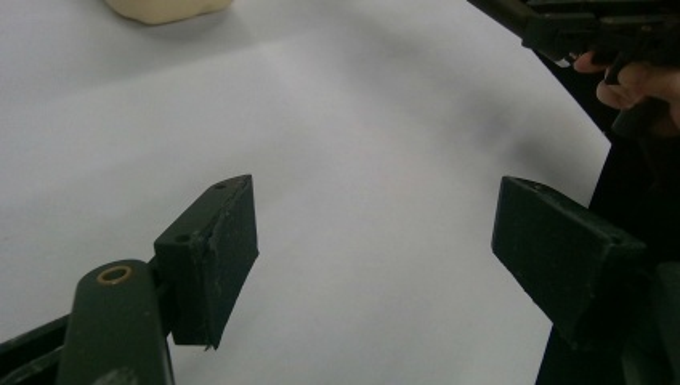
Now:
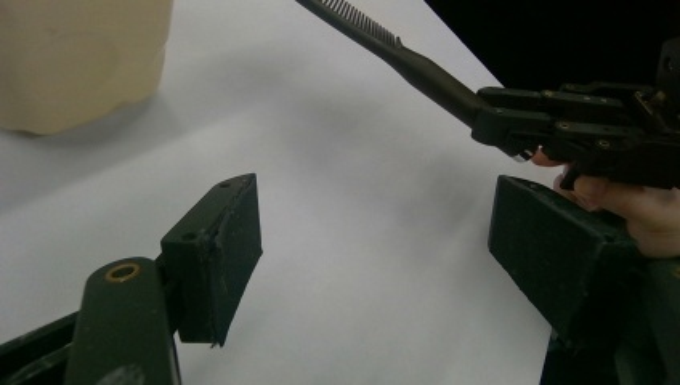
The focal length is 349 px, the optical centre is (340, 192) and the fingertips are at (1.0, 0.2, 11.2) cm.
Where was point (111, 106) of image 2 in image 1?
[198, 9]
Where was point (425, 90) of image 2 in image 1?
[478, 3]
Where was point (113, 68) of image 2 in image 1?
out of view
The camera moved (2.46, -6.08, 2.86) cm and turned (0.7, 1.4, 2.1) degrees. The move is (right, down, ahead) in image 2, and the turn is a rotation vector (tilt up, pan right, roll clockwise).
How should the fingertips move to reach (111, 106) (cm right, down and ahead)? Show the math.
Same point in image 1: (198, 9)
Lens distortion: small
With the camera's turn undone = (198, 9) rotated by (-0.7, -1.4, -2.1) degrees = (182, 18)
Shift in y = 18 - 106 = -88 px
Pixels from centre = 18 - 192 = -174 px
Depth = (focal length * move down - pixels from centre * move ahead) / shift = (349 * (-6.08) - (-174) * 2.86) / (-88) = (-2121.92 - (-497.64)) / (-88) = -1624.28 / (-88) = 18.5 cm
Right of the camera = (x - centre x) * depth / focal length = (111 - 340) * 18.5 / 349 = -12.1 cm
Down from the camera = (y - centre y) * depth / focal length = (106 - 192) * 18.5 / 349 = -4.6 cm
From the fingertips = (right, down, depth) - fingertips = (-12.1, -4.6, 18.5) - (1.0, 0.2, 11.2) = (-13.1, -4.8, 7.3) cm
Is that point where the fingertips would close? no
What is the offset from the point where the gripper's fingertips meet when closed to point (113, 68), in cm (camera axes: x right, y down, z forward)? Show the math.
Same point in image 1: out of view, so can't triangulate
Depth: about 15.7 cm
Right of the camera: about -10.3 cm
Down from the camera: about -5.7 cm
From the fingertips = (right, down, depth) - fingertips = (-10.3, -5.7, 15.7) - (1.0, 0.2, 11.2) = (-11.3, -5.9, 4.5) cm
Is that point where the fingertips would close? no
